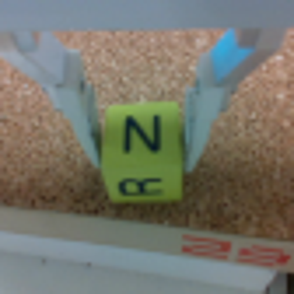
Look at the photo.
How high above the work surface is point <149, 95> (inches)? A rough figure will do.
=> Its height is 0 inches.
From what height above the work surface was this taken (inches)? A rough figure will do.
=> It's 6 inches up.
